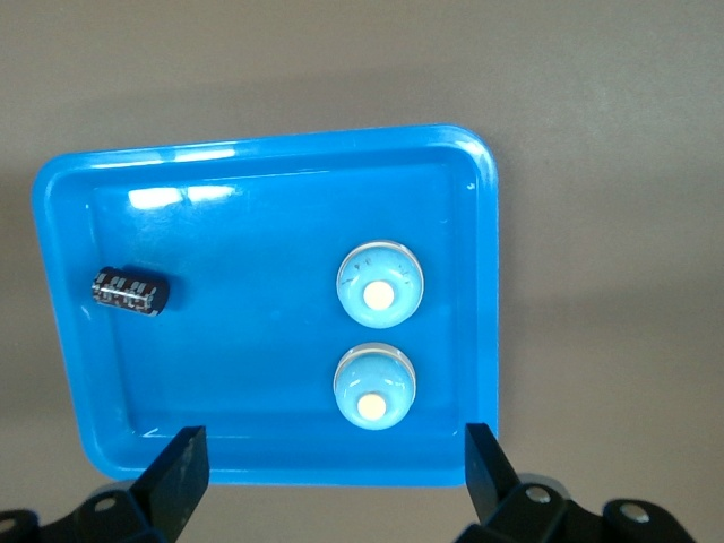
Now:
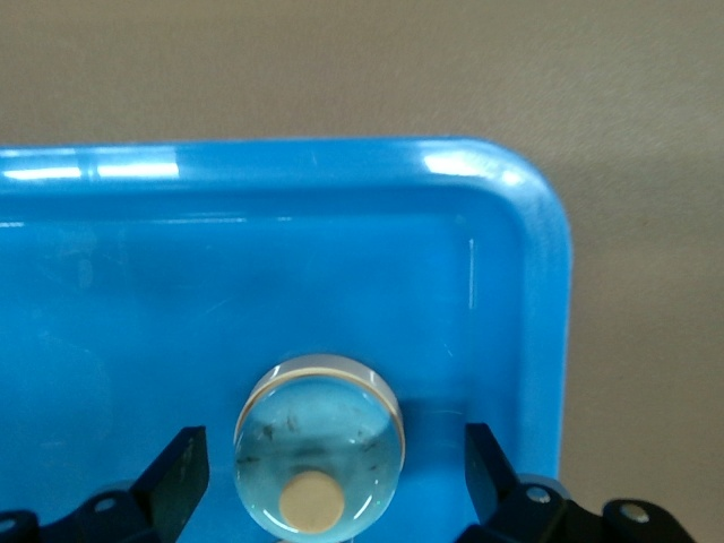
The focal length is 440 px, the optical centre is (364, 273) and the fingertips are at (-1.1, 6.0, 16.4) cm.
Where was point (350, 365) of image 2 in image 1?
[393, 243]
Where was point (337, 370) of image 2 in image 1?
[387, 243]
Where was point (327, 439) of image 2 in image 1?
[384, 266]
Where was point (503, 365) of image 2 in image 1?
[468, 237]
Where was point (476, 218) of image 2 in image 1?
[452, 165]
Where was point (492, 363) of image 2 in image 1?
[464, 238]
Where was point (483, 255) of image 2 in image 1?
[457, 184]
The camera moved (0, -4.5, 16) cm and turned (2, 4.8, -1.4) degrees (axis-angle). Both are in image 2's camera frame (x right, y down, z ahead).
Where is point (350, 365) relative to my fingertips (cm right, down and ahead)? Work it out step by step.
In image 1: (393, 243)
Lens distortion: small
Corrected for the turn = (393, 243) rotated by (-2, -4.8, 1.4) degrees = (357, 259)
Disparity in y = 259 - 365 = -106 px
Pixels from centre = 259 - 273 = -14 px
Depth = (focal length * move down - pixels from centre * move ahead) / disparity = (440 * (-4.5) - (-14) * 16) / (-106) = (-1980 - (-224)) / (-106) = -1756 / (-106) = 16.6 cm
Right of the camera = (x - centre x) * depth / focal length = (350 - 364) * 16.6 / 440 = -0.5 cm
Down from the camera = (y - centre y) * depth / focal length = (365 - 273) * 16.6 / 440 = 3.5 cm
From the fingertips = (right, down, depth) - fingertips = (-0.5, 3.5, 16.6) - (-1.1, 6.0, 16.4) = (0.6, -2.5, 0.2) cm
Would closing now pinch that exact spot? no
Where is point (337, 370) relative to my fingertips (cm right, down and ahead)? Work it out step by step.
In image 1: (387, 243)
Lens distortion: small
Corrected for the turn = (387, 243) rotated by (-2, -4.8, 1.4) degrees = (351, 259)
Disparity in y = 259 - 370 = -111 px
Pixels from centre = 259 - 273 = -14 px
Depth = (focal length * move down - pixels from centre * move ahead) / disparity = (440 * (-4.5) - (-14) * 16) / (-111) = (-1980 - (-224)) / (-111) = -1756 / (-111) = 15.8 cm
Right of the camera = (x - centre x) * depth / focal length = (337 - 364) * 15.8 / 440 = -1.0 cm
Down from the camera = (y - centre y) * depth / focal length = (370 - 273) * 15.8 / 440 = 3.5 cm
From the fingertips = (right, down, depth) - fingertips = (-1.0, 3.5, 15.8) - (-1.1, 6.0, 16.4) = (0.1, -2.5, -0.6) cm
Would closing now pinch that exact spot? no
